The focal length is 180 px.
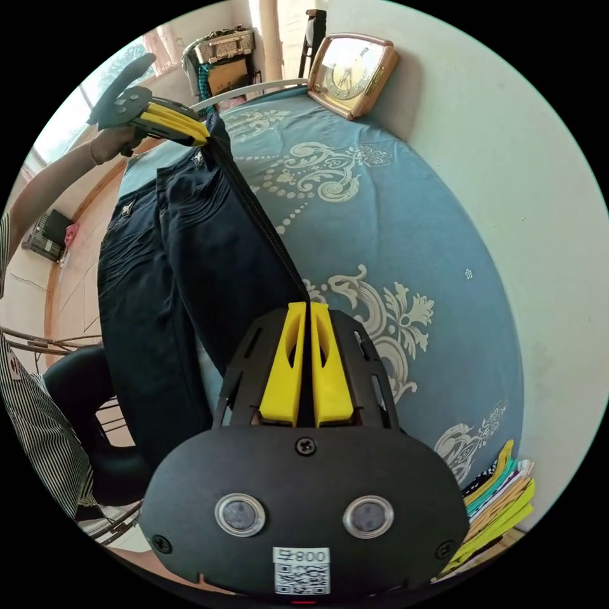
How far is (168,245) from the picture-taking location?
0.382 m

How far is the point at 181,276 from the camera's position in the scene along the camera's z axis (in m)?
0.362

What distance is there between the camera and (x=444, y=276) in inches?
15.53

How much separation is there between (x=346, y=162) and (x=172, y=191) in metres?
0.578

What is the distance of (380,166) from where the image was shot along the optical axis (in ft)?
1.494

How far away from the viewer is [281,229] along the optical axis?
42.4 cm

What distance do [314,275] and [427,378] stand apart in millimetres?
374

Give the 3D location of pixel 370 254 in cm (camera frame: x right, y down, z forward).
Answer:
(15.3, -14.0, 40.7)

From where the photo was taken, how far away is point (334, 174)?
0.453m

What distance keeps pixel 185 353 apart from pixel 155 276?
23.1 centimetres

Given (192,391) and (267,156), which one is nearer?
(192,391)

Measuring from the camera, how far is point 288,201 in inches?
17.26

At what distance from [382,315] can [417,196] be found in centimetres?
41.8

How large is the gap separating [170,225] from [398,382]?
0.725m

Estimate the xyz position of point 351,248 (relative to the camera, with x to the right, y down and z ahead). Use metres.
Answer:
(0.106, -0.154, 0.411)

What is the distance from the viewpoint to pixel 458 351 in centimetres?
36.3

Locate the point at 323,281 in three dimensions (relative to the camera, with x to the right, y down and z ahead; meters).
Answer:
(0.037, -0.071, 0.401)

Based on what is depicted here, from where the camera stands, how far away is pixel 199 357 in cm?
37.2

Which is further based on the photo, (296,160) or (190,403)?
(296,160)

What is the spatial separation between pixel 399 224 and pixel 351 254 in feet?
0.598
